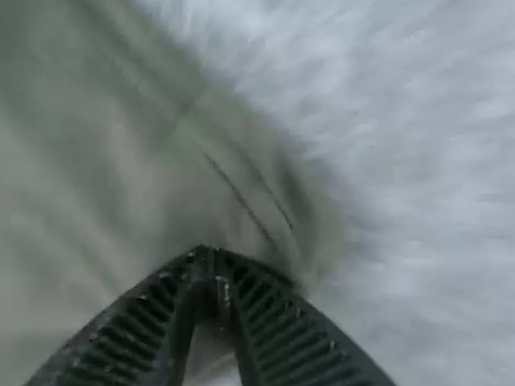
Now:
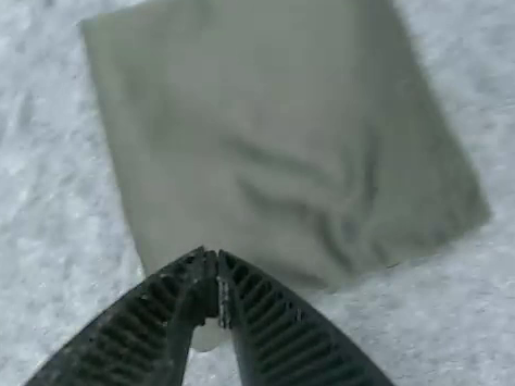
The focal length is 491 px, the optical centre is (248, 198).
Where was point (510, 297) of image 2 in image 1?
[467, 343]
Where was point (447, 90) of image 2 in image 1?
[214, 37]
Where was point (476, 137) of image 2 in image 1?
[302, 101]
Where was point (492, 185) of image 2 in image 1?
[364, 172]
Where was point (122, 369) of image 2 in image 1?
on the gripper
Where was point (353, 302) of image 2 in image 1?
out of view
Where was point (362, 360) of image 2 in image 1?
on the gripper
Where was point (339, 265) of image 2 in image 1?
out of view
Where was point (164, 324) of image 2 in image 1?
on the gripper
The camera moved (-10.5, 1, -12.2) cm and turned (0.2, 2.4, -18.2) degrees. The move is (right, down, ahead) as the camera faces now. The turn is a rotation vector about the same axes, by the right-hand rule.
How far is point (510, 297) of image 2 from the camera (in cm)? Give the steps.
In image 1: (467, 343)
Lens distortion: small
Corrected for the turn = (467, 343) rotated by (-0.2, -2.4, 18.2) degrees = (388, 400)
Disparity in x = 388 - 510 = -122 px
Pixels from centre = 388 - 248 = 140 px
Depth = (focal length * move right - pixels from centre * move ahead) / disparity = (491 * (-10.5) - 140 * (-12.2)) / (-122) = (-5155.5 - (-1708)) / (-122) = -3447.5 / (-122) = 28.3 cm
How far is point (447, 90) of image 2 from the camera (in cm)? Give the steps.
In image 1: (214, 37)
Lens distortion: small
Corrected for the turn = (214, 37) rotated by (-0.2, -2.4, 18.2) degrees = (246, 33)
Disparity in x = 246 - 447 = -201 px
Pixels from centre = 246 - 248 = -2 px
Depth = (focal length * move right - pixels from centre * move ahead) / disparity = (491 * (-10.5) - (-2) * (-12.2)) / (-201) = (-5155.5 - 24.4) / (-201) = -5179.9 / (-201) = 25.8 cm
